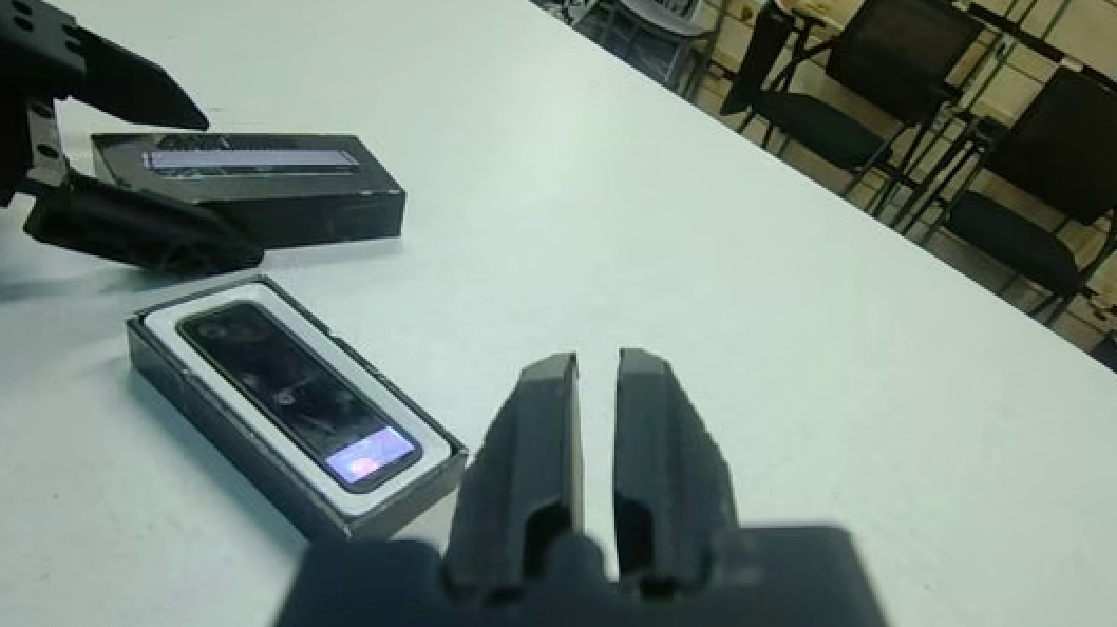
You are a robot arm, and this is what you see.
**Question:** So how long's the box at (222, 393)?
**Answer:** ~106 mm

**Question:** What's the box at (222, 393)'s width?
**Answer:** ~52 mm

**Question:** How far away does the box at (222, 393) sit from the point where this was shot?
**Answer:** ~187 mm

